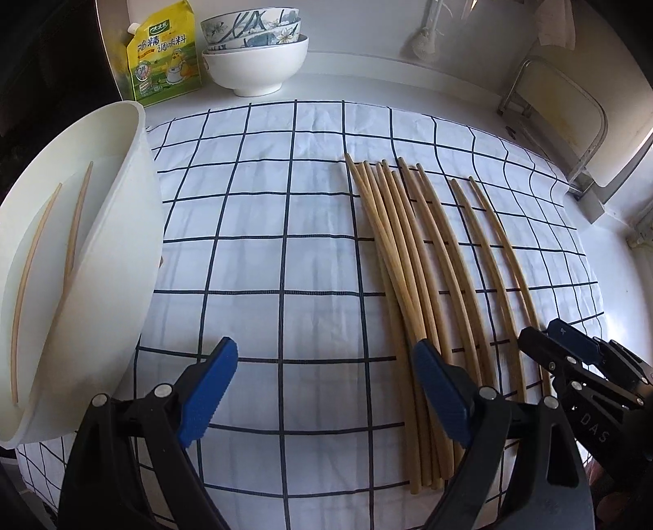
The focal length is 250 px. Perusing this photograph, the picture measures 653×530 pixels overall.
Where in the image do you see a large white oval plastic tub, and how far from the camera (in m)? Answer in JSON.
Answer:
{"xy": [118, 285], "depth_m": 0.084}

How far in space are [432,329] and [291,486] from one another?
0.393 ft

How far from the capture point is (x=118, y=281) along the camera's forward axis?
84 millimetres

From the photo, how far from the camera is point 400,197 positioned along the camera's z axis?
181 mm

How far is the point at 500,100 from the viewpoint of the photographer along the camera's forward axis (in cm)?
30.4

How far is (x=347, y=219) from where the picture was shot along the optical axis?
169 mm

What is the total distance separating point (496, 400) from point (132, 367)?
0.608 ft

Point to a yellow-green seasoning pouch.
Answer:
(163, 53)

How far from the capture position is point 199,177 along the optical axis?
180 mm

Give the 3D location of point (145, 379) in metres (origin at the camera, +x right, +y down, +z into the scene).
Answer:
(-0.108, 0.064, 0.111)

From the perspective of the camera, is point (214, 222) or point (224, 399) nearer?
point (224, 399)

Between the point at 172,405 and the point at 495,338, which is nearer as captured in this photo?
the point at 172,405

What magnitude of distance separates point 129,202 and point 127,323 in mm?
60

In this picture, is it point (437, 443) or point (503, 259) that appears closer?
point (437, 443)

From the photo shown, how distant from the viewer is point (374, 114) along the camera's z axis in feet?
0.68

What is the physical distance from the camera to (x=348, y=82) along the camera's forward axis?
29.1cm

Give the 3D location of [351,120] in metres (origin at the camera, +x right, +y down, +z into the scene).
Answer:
(0.025, -0.148, 0.208)

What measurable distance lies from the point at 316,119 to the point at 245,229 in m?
0.14

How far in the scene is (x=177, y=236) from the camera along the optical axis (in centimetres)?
15.5
